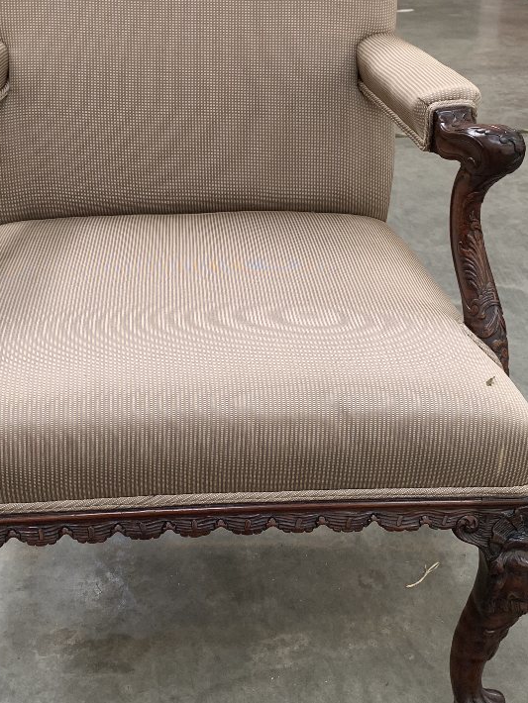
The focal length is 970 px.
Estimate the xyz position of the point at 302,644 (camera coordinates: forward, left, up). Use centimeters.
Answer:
(132, -5, -39)

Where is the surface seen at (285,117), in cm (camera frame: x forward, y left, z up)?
(141, -3, 35)

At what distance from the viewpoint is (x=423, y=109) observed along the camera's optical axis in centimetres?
110

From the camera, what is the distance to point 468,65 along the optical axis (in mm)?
4096

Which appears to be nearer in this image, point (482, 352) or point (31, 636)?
point (482, 352)

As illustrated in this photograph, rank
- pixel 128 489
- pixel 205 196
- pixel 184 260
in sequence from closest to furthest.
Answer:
pixel 128 489
pixel 184 260
pixel 205 196

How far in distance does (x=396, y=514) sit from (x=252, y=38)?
75cm

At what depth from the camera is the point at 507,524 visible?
102 centimetres

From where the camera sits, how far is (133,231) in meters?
1.32

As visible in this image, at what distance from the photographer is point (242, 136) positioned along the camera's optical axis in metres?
1.41

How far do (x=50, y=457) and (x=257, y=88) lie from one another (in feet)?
2.31

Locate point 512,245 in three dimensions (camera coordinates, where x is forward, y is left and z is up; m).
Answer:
(2.47, -0.63, 0.27)

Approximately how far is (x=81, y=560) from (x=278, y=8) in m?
0.87

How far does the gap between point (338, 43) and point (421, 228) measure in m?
1.19

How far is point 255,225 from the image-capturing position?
4.44 ft

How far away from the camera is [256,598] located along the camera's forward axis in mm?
1388

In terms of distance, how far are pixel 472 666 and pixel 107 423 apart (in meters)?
0.52

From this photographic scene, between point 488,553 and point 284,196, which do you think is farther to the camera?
point 284,196

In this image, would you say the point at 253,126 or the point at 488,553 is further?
the point at 253,126

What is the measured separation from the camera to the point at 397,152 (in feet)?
10.2

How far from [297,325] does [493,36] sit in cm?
397

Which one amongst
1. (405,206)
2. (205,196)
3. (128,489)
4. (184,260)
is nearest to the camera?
(128,489)

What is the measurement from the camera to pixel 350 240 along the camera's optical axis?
1307mm
